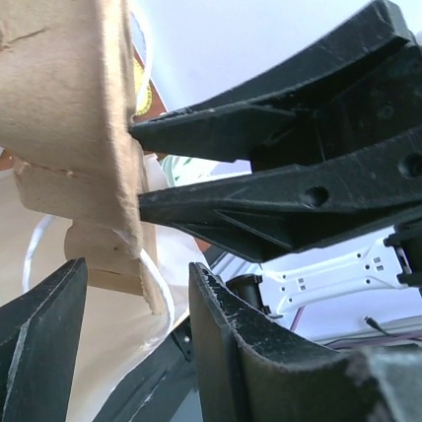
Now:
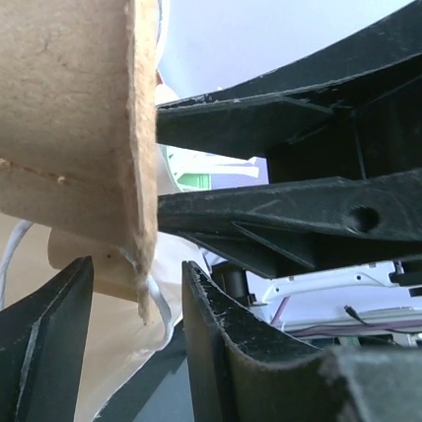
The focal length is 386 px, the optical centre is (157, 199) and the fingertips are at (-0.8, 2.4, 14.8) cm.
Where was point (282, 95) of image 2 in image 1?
[248, 103]
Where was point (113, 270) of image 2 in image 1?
[120, 261]
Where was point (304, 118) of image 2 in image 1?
[272, 122]
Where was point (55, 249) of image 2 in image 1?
[70, 249]
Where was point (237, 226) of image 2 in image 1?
[219, 213]
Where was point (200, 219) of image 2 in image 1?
[187, 209]
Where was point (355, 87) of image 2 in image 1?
[308, 92]
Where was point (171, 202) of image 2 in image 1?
[161, 196]
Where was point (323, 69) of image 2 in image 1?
[280, 80]
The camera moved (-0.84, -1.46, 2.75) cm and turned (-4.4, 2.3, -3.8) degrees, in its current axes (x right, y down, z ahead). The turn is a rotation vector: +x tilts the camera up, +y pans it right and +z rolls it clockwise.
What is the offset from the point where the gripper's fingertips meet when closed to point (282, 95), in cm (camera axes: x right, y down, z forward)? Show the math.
Same point in image 1: (248, 103)
Lens distortion: small
Corrected for the turn = (248, 103) rotated by (4.4, -2.3, 3.8) degrees = (241, 78)
Parallax in x = 241 - 282 = -41 px
Pixels from centre = 241 - 157 = 84 px
Depth = (focal length * move right - pixels from centre * move ahead) / parallax = (386 * (-0.84) - 84 * 2.75) / (-41) = (-324.24 - 231) / (-41) = -555.24 / (-41) = 13.5 cm
Right of the camera = (x - centre x) * depth / focal length = (282 - 157) * 13.5 / 386 = 4.4 cm
Down from the camera = (y - centre y) * depth / focal length = (95 - 199) * 13.5 / 386 = -3.6 cm
Offset = (right, down, depth) - fingertips = (4.4, -3.6, 13.5) - (-0.8, 2.4, 14.8) = (5.2, -6.0, -1.3) cm
Between the fingers? no
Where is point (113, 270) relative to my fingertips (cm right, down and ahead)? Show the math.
Same point in image 1: (120, 261)
Lens distortion: small
Corrected for the turn = (120, 261) rotated by (4.4, -2.3, 3.8) degrees = (102, 228)
Parallax in y = 228 - 270 = -42 px
Pixels from centre = 228 - 199 = 29 px
Depth = (focal length * move down - pixels from centre * move ahead) / parallax = (386 * (-1.46) - 29 * 2.75) / (-42) = (-563.56 - 79.75) / (-42) = -643.31 / (-42) = 15.3 cm
Right of the camera = (x - centre x) * depth / focal length = (113 - 157) * 15.3 / 386 = -1.7 cm
Down from the camera = (y - centre y) * depth / focal length = (270 - 199) * 15.3 / 386 = 2.8 cm
Offset = (right, down, depth) - fingertips = (-1.7, 2.8, 15.3) - (-0.8, 2.4, 14.8) = (-0.9, 0.4, 0.5) cm
Between the fingers? yes
